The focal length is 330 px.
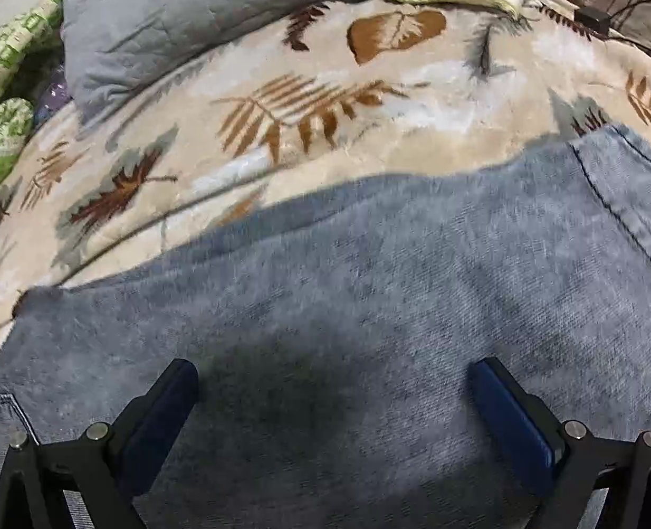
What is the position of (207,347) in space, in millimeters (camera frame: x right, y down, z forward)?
(-49, 34, 124)

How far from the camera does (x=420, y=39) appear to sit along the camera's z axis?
0.261 m

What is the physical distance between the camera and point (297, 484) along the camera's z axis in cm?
9.0

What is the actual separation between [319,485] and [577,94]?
0.310 metres

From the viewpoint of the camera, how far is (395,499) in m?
0.081

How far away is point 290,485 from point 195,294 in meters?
0.089

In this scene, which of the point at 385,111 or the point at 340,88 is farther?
the point at 340,88

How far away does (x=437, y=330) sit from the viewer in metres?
0.105

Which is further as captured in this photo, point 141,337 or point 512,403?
point 141,337

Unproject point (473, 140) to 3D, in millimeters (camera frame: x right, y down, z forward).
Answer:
(86, -73, 166)

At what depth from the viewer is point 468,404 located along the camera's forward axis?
0.301 ft

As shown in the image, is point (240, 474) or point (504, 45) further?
point (504, 45)

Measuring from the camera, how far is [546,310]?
97mm

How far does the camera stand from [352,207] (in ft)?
0.443

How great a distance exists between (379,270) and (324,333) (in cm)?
3.1

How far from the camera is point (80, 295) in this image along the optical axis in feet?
0.505

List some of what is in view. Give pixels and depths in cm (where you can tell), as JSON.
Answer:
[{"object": "black cable", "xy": [650, 49]}, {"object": "beige leaf-print blanket", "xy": [313, 117], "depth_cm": 18.9}]
